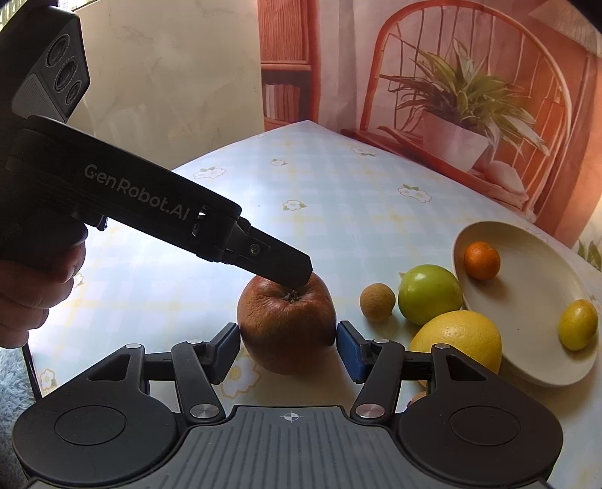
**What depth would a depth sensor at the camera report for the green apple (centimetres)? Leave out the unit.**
17.3

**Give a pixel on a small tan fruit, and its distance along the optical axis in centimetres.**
(377, 302), 19.1 cm

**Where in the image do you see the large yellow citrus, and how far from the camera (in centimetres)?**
(456, 338), 13.4 cm

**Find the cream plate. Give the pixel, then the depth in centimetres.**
(527, 301), 19.9 cm

